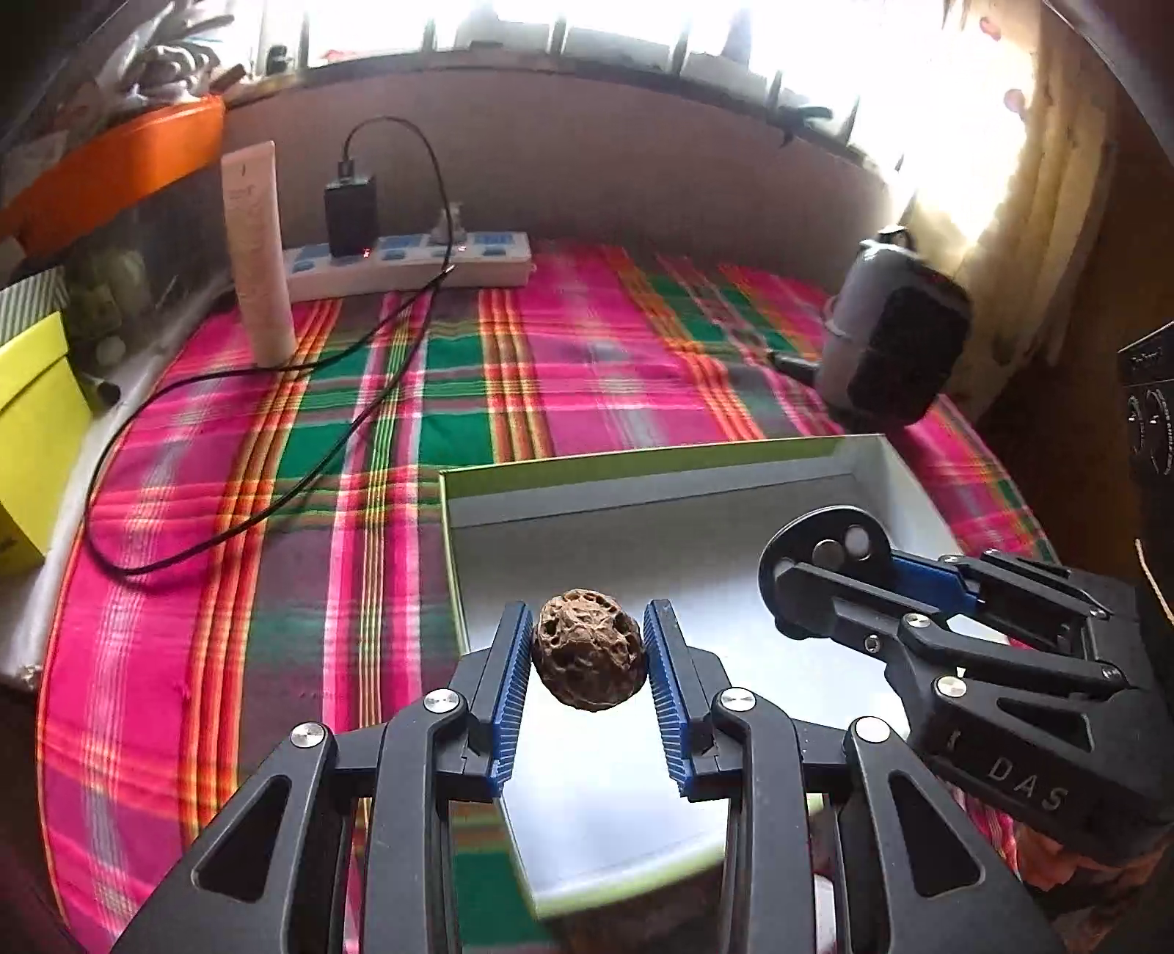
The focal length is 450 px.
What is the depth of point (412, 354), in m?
0.26
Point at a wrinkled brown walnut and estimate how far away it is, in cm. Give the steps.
Pixel: (589, 661)
Edges: (536, 668), (640, 632)
Span in pixels = √((640 - 536)² + (668 - 632)²) = 110 px
Physical span ≈ 2.7 cm
Distance = focal length × physical span / span in pixels = 450 × 2.7 / 110 = 11.0 cm
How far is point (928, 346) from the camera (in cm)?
24.0
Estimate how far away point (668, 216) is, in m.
0.47
